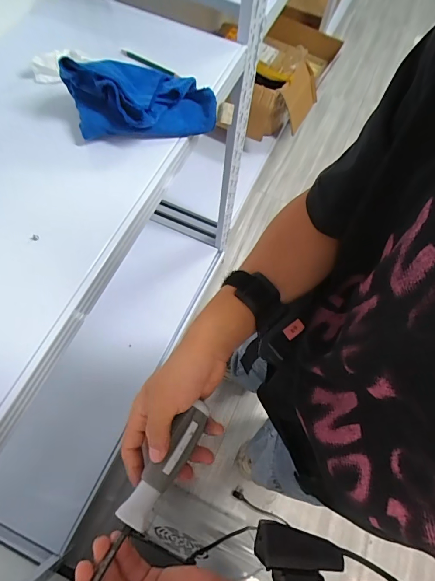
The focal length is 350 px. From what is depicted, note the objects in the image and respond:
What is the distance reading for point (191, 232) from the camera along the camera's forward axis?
1.415 meters

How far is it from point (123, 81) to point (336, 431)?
548mm

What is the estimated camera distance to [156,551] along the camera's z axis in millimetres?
498

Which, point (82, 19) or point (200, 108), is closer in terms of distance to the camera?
point (200, 108)

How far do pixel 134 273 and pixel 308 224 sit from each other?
98.6cm

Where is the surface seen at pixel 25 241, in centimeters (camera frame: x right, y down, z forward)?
(-34.6, -8.9, 63.9)

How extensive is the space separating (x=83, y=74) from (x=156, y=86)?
0.359ft

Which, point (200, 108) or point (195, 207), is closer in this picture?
point (200, 108)

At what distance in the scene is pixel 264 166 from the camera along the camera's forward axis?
166.4cm

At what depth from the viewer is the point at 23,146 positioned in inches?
22.10

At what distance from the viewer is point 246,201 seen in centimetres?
164.2

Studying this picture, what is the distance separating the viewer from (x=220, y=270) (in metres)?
1.469

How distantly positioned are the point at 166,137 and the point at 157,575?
1.828 ft

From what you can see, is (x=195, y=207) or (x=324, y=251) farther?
(x=195, y=207)

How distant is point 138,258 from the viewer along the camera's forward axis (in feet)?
4.116

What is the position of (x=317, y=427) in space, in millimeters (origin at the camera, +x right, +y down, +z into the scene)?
(98, 133, 344)

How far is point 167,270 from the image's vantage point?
1329 mm

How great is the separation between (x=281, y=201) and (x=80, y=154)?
1242 millimetres

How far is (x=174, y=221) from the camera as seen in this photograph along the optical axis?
141.8cm

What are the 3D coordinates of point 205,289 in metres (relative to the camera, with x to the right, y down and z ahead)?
(-0.049, -0.003, 1.444)

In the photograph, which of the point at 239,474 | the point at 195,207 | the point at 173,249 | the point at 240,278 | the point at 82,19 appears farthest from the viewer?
the point at 195,207

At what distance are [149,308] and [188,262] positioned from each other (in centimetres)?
23.0

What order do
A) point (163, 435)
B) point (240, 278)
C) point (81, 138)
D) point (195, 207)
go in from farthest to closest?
point (195, 207) > point (81, 138) > point (240, 278) > point (163, 435)
